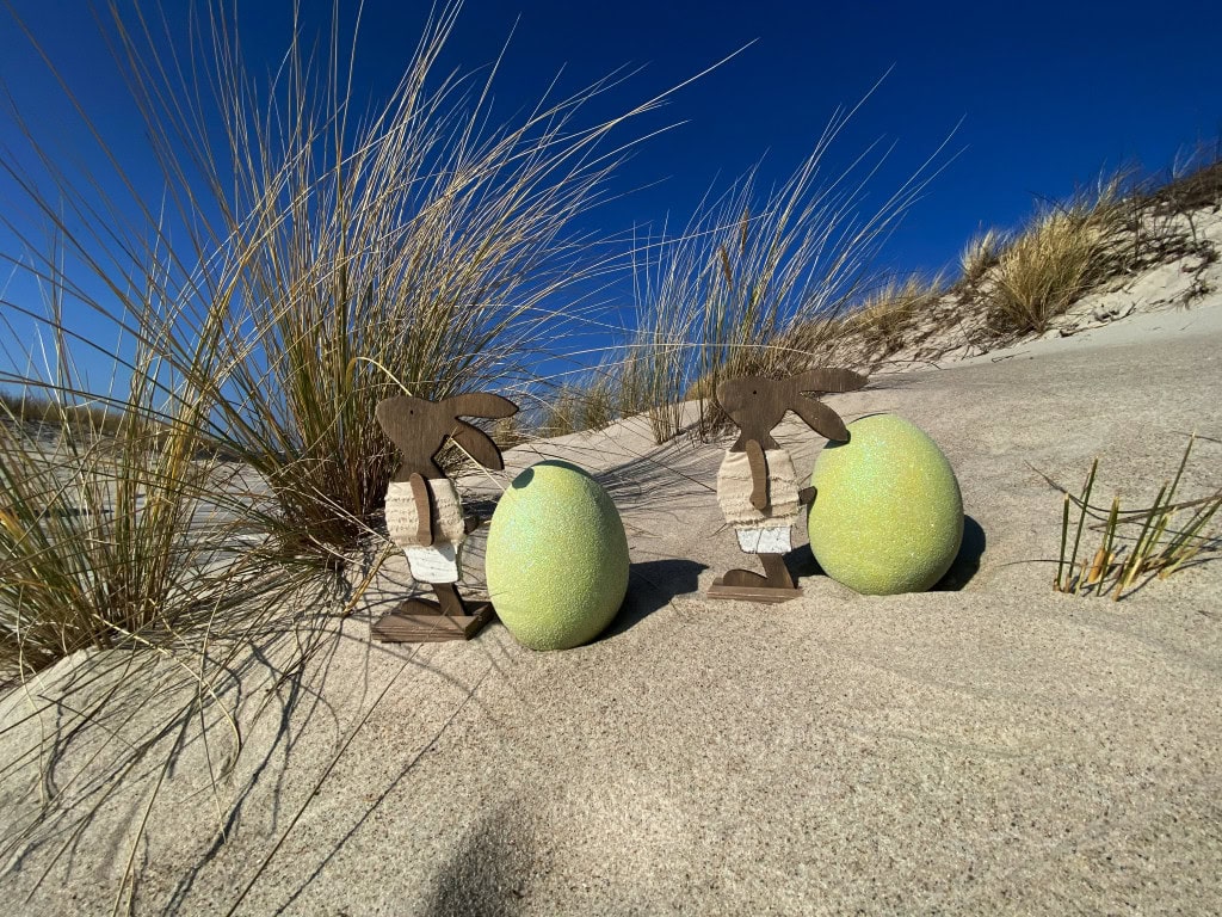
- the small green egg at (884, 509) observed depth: 512 millimeters
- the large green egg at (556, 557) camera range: 500 millimeters
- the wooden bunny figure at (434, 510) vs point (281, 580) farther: point (281, 580)
